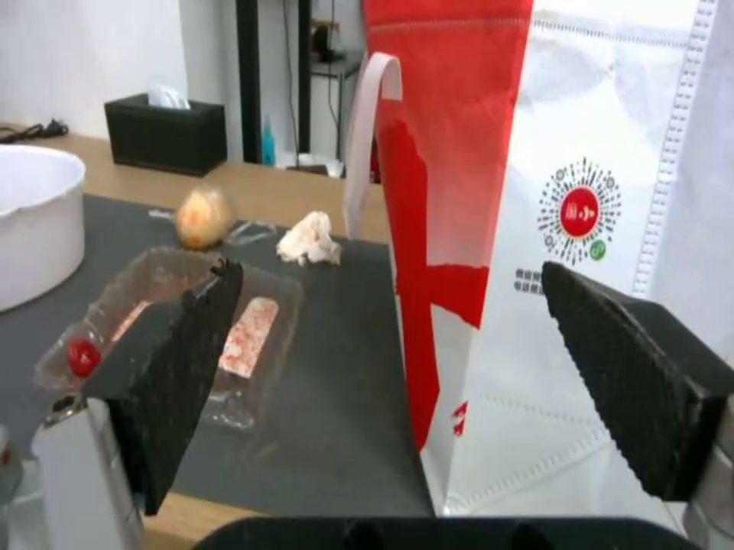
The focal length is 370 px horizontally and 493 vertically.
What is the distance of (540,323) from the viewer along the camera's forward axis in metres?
0.247

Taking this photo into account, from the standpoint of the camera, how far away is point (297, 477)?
0.319m

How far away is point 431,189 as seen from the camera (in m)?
0.267

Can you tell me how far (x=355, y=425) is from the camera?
1.190 ft

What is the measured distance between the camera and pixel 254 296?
48.9 centimetres

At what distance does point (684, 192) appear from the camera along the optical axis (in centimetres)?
21.2

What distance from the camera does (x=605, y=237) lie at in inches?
8.88

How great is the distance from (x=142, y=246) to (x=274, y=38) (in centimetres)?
100.2

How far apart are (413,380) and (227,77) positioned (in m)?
0.947

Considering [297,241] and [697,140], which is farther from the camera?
[297,241]

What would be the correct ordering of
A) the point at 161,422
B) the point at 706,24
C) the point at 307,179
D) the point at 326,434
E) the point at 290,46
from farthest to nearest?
the point at 290,46 > the point at 307,179 > the point at 326,434 > the point at 706,24 > the point at 161,422

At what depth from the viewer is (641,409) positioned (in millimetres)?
85

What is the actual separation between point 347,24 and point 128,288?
8.676 ft

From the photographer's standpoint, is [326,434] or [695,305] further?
[326,434]

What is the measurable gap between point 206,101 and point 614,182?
958mm

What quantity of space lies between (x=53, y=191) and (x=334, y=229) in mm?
417

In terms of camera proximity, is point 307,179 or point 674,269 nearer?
point 674,269

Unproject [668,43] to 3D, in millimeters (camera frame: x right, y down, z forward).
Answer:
(157, -90, 193)

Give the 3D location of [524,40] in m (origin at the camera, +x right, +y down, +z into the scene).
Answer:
(0.086, -0.096, 0.204)

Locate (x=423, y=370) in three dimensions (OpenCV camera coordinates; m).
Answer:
(0.046, 0.060, 0.309)

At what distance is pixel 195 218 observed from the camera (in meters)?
0.550

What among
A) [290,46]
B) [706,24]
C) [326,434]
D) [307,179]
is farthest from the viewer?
[290,46]

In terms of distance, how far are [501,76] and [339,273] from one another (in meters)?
0.370
